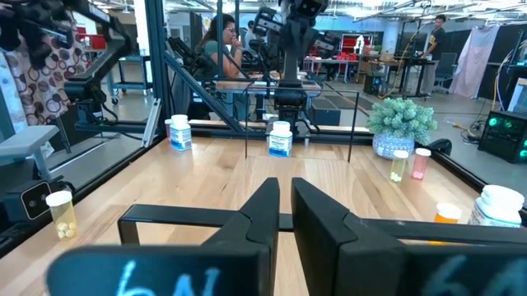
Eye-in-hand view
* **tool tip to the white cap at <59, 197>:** 0.36 m
